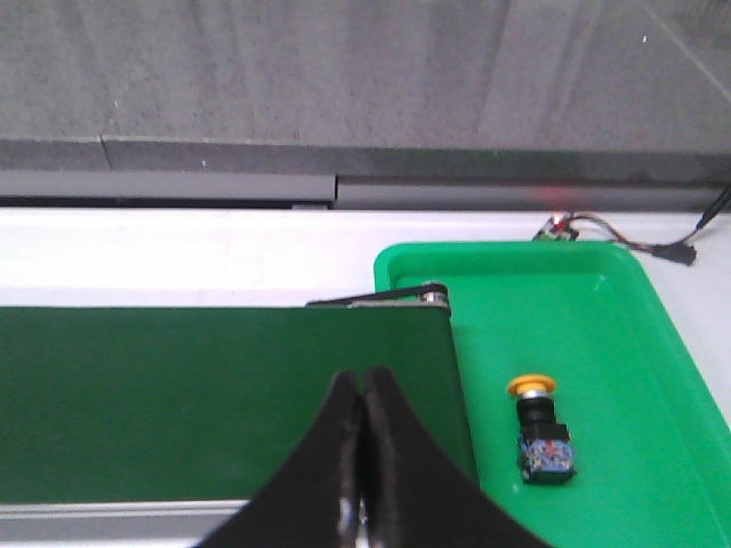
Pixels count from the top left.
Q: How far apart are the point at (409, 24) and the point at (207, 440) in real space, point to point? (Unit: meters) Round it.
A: About 0.59 m.
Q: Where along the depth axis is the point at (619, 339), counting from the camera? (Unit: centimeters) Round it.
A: About 52 cm.
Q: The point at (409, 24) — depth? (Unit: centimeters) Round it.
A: About 74 cm.
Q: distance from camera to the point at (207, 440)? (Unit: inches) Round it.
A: About 14 in.
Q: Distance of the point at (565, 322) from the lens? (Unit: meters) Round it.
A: About 0.53 m.
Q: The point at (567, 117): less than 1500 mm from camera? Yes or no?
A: Yes.
